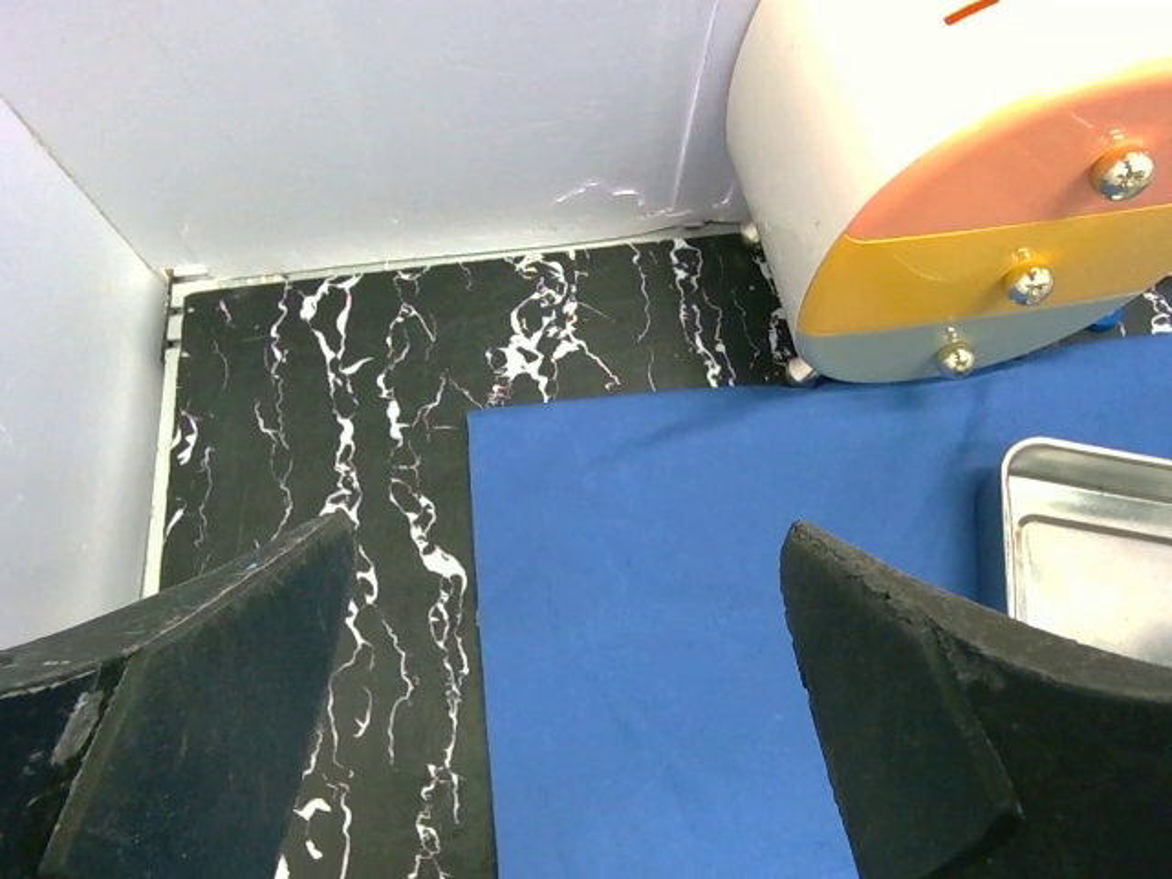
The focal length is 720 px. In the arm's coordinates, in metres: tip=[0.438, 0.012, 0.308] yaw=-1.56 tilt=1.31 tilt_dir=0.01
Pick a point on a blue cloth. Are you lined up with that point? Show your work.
Blue cloth: pixel (652, 746)
Where the gripper would land if lowered vertically: (556, 690)
Error right in the image: about 0.055 m
Error up in the image: about -0.030 m
Image right, in the arm's axes = (cos(yaw), sin(yaw)) = (cos(-1.56), sin(-1.56)) = (0.011, -1.000)
Image up, in the arm's axes = (-sin(yaw), cos(yaw)) = (1.000, 0.011)
Move = error right * image right + error up * image up = 0.055 * (0.011, -1.000) + (-0.030) * (1.000, 0.011) = (-0.029, -0.055) m
Target = tip + move = (0.438, 0.012) + (-0.029, -0.055) = (0.409, -0.043) m
Length of the move = sqrt((-0.029)^2 + (-0.055)^2) = 0.062 m
Lined up (within 0.02 m)? 0.062 >= 0.02, so no
